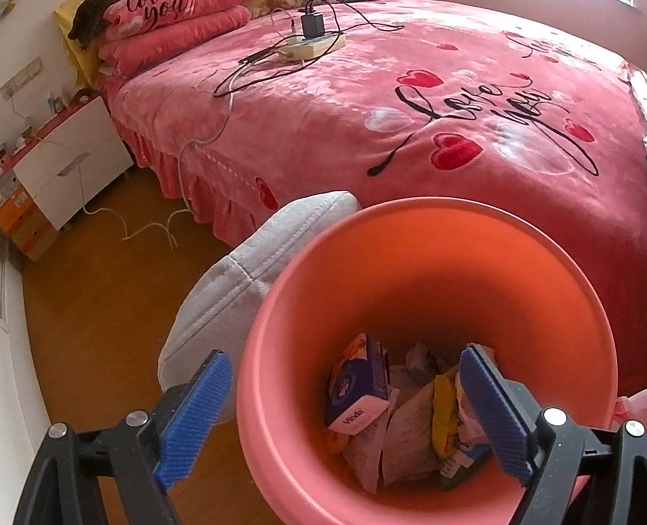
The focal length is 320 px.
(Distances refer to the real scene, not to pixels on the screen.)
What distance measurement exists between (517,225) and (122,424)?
0.226 m

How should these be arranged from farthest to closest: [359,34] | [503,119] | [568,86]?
[359,34], [568,86], [503,119]

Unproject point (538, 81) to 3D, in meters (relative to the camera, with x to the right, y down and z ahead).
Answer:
(0.385, -0.336, 0.409)

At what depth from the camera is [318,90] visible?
0.419m

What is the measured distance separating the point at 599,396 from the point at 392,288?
17.7 centimetres

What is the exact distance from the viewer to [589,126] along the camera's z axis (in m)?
0.306

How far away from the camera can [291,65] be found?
0.533 metres

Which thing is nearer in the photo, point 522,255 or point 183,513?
point 522,255

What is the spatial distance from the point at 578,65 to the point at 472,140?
64.0 cm

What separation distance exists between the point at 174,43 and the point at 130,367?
44.67 inches

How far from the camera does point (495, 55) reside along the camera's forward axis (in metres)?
0.511

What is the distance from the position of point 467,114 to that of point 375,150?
0.130 m

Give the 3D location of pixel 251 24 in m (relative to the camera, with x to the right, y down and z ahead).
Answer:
(-0.335, -1.040, 1.077)

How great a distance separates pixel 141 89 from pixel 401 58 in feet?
2.569

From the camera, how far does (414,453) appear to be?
23.2 centimetres

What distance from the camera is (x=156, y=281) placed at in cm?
81.2

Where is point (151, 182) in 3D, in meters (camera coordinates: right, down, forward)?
(-0.717, -0.332, 1.150)

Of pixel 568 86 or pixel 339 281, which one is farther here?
pixel 568 86

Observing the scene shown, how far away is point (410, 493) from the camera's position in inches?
8.38

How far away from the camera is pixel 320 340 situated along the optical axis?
0.220 metres

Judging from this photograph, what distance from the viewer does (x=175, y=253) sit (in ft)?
2.825

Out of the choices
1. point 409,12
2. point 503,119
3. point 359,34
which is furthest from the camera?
point 409,12

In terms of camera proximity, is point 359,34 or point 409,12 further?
point 409,12
